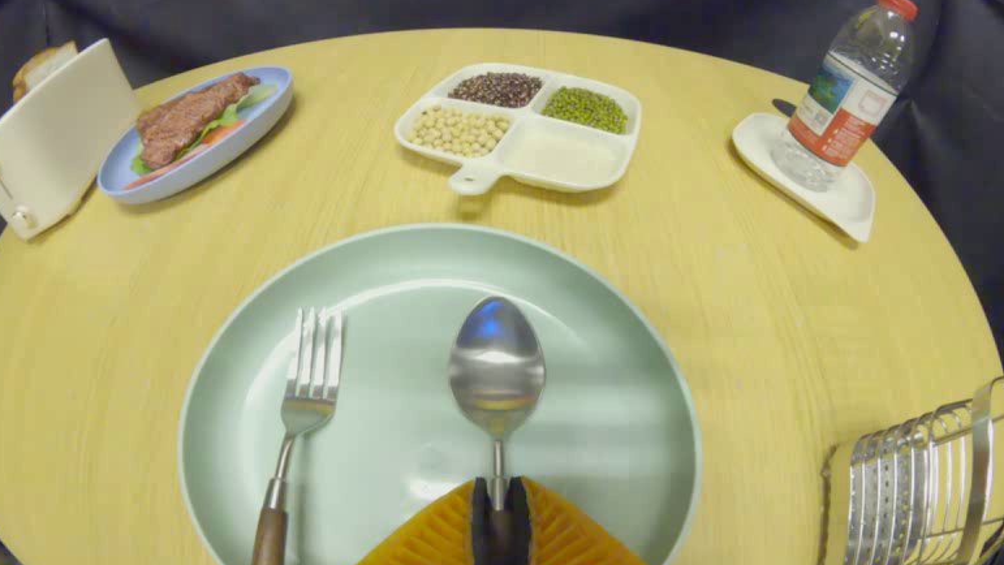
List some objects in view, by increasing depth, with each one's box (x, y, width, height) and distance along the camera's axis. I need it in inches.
white divided dish: [395, 62, 247, 133], 9.9 in
small white plate: [733, 113, 142, 130], 10.3 in

